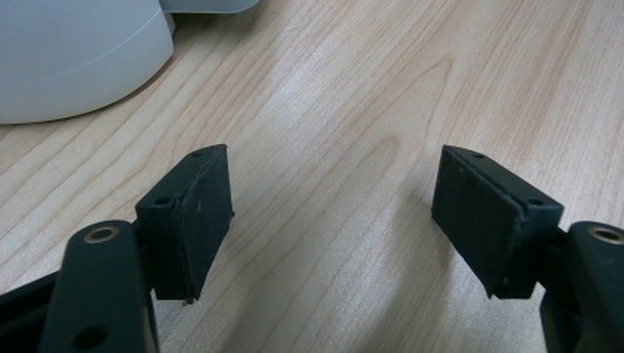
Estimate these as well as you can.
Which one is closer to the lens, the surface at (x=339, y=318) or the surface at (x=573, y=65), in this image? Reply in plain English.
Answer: That's the surface at (x=339, y=318).
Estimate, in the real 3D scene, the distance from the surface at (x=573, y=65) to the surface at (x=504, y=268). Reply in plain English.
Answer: About 117 mm apart.
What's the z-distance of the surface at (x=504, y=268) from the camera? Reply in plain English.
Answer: About 67 mm from the camera.
